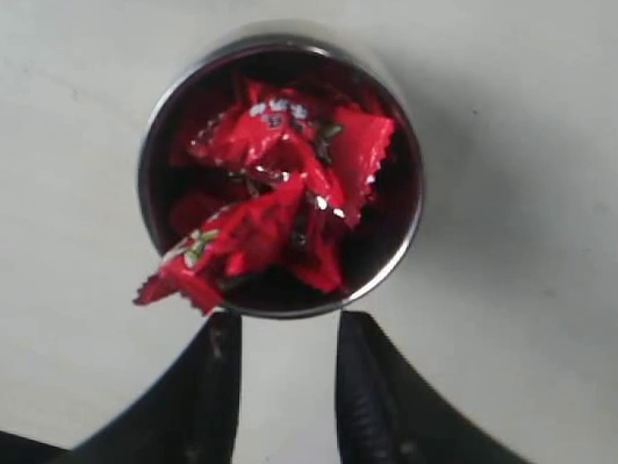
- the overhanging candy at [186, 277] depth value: 4.7 inches
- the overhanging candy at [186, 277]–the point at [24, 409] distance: 6.5 inches
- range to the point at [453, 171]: 8.0 inches
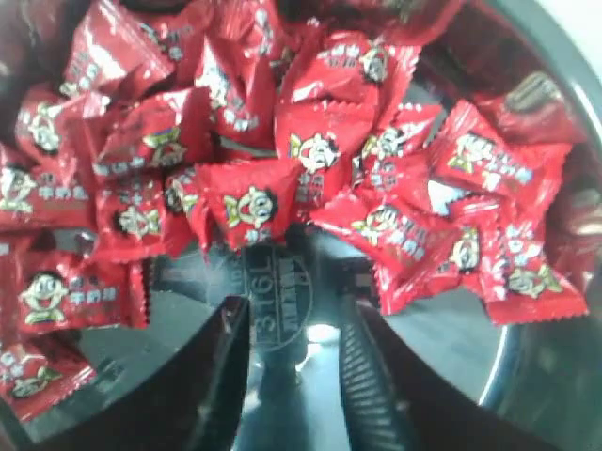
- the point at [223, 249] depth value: 6.5 inches
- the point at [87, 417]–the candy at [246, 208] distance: 3.9 inches
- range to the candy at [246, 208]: 5.4 inches
